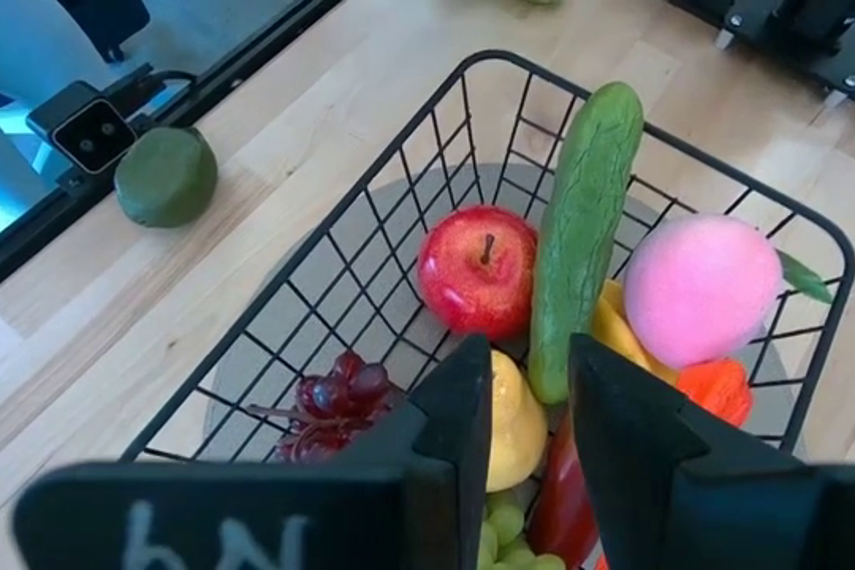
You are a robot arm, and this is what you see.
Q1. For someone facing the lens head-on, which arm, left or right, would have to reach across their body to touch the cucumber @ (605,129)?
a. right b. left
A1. a.

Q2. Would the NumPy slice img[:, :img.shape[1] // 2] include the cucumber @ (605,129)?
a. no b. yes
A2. a.

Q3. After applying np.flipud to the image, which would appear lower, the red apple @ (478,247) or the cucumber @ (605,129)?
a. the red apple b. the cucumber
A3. b.

